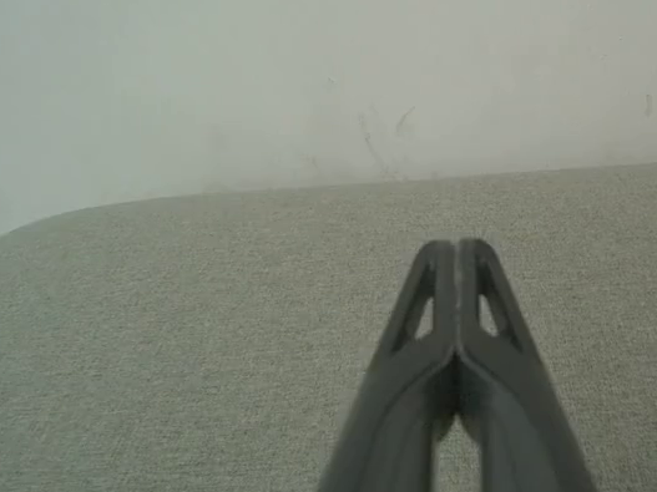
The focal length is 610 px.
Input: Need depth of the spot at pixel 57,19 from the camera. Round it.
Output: about 0.57 meters
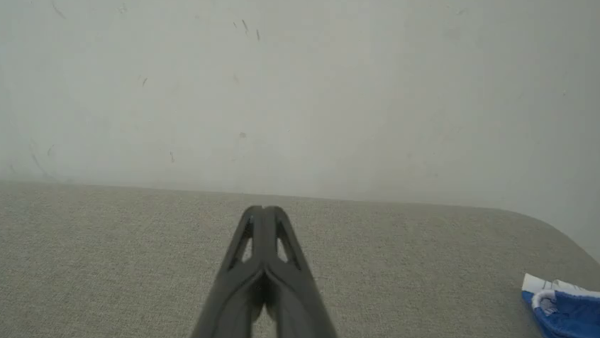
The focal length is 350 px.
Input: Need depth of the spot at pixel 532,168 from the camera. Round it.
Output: about 0.58 meters
